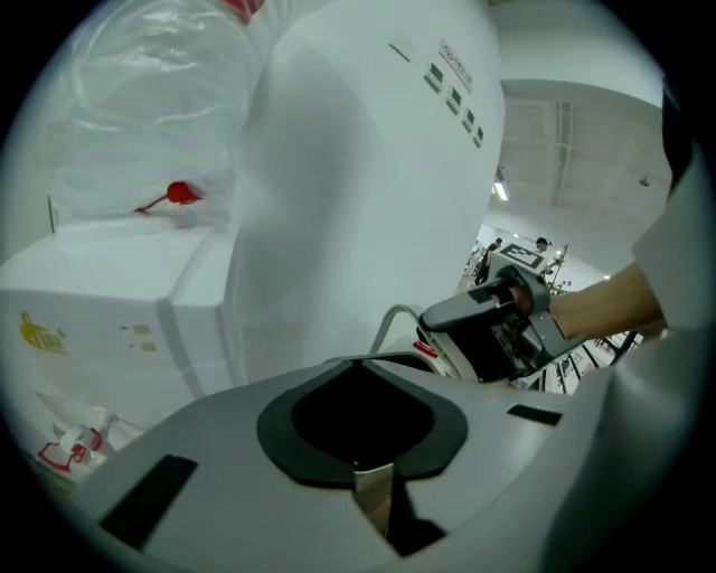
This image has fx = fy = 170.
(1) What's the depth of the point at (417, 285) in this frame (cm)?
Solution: Approximately 69.1 centimetres
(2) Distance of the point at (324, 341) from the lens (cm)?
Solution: Approximately 52.9 centimetres
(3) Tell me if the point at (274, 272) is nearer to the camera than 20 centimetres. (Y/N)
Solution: N
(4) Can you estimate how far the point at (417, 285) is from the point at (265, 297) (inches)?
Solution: Approximately 22.5 inches
